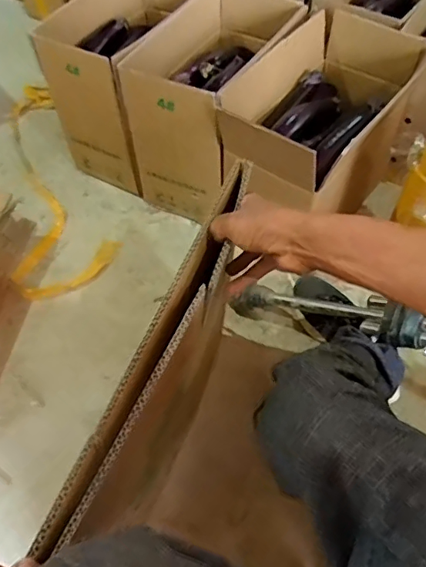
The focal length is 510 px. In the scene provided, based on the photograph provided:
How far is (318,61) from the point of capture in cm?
107.2

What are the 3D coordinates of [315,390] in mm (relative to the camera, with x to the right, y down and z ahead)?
(91, 95, 456)

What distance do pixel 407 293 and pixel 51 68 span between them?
0.856 m

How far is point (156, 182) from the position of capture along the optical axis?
42.23 inches

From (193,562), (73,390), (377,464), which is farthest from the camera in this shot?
(73,390)

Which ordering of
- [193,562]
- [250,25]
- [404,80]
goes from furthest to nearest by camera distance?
[250,25]
[404,80]
[193,562]

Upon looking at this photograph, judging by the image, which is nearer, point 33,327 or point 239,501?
point 239,501

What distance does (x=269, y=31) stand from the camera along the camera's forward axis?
111.3cm

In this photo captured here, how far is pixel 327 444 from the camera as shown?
443 millimetres

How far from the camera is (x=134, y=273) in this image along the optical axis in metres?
1.046

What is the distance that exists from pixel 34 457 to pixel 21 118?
92.0 cm

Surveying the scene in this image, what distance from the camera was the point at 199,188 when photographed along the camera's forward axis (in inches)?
40.81

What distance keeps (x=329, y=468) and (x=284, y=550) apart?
15.95 inches

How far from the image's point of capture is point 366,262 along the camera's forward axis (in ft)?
1.422

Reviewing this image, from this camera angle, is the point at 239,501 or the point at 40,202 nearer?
the point at 239,501

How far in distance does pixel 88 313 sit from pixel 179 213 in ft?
0.964

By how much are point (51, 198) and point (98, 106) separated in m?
0.251

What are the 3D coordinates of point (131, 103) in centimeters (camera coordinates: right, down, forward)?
(-14.9, -32.8, 93.1)

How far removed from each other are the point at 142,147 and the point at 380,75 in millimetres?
497

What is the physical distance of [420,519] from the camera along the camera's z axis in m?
0.407

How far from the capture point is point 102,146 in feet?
3.567

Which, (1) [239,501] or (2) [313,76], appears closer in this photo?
(1) [239,501]

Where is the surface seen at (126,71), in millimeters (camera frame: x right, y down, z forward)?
(-148, -365, 878)
